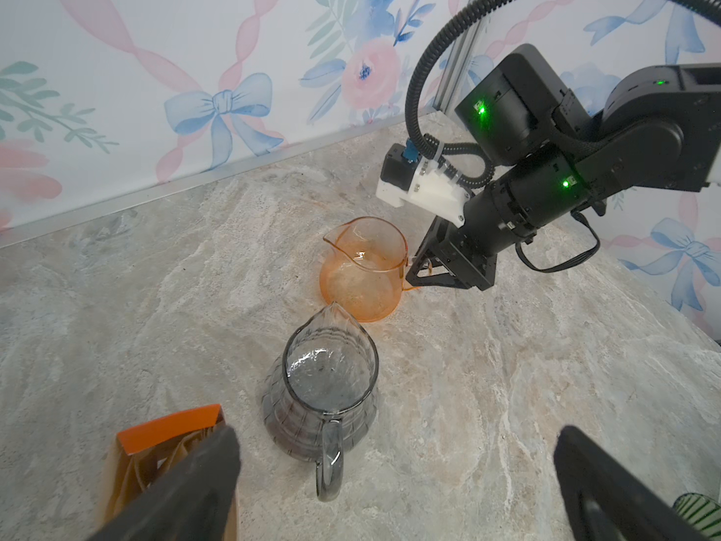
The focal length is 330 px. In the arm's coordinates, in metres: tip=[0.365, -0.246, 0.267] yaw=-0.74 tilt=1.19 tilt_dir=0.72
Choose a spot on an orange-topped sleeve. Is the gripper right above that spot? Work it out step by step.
Orange-topped sleeve: pixel (161, 451)
Where the gripper would land: (322, 519)
Offset right in the picture: about -0.108 m
Offset up in the picture: about 0.023 m
Picture right, in the arm's axes = (cos(yaw), sin(yaw)) = (cos(-0.74), sin(-0.74)) = (0.738, -0.674)
Picture up, in the arm's axes = (-sin(yaw), cos(yaw)) = (0.674, 0.738)
Move = offset right * picture right + offset up * picture up = -0.108 * (0.738, -0.674) + 0.023 * (0.674, 0.738) = (-0.064, 0.090) m
Target = tip + move = (0.365, -0.246) + (-0.064, 0.090) = (0.301, -0.156) m
Distance to move = sqrt((-0.064)^2 + 0.090^2) = 0.110 m
Lined up (within 0.02 m)? 0.110 >= 0.02, so no
